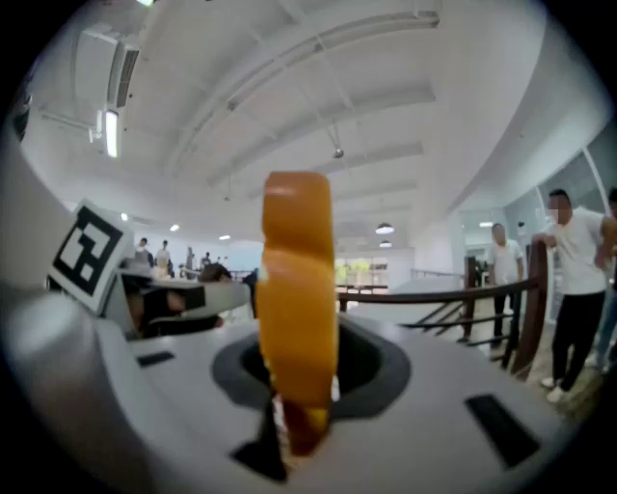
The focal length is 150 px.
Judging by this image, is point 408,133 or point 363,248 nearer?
point 408,133

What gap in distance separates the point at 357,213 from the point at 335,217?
0.905 metres

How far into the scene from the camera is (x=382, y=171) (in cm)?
314.0

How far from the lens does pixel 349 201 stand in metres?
4.482

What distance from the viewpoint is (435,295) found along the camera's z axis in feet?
2.405

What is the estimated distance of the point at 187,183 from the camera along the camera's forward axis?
3317mm

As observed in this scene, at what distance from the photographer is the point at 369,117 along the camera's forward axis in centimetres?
182.0

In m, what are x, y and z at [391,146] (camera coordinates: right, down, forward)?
(1.620, -1.987, 2.403)

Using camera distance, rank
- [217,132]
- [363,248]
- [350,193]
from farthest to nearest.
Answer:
[363,248] > [350,193] > [217,132]

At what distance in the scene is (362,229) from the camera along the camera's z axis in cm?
610.9

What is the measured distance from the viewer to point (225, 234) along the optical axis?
17.027 ft

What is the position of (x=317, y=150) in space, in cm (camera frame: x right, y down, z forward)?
(12.1, -194.3, 269.5)

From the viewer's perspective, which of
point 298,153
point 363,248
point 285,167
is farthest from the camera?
point 363,248

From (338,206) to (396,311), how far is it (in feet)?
12.600

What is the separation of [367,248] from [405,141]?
4.716m

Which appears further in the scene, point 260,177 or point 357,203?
point 357,203

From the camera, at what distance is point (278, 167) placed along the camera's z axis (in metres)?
3.233

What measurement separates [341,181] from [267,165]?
1.960 meters

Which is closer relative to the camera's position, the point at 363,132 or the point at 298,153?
the point at 363,132

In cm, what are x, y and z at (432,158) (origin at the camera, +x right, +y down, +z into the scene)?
(221.6, -157.5, 199.0)

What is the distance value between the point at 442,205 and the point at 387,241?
385.2 cm

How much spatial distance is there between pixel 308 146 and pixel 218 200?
139.62 inches

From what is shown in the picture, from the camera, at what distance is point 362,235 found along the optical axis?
620.3 cm
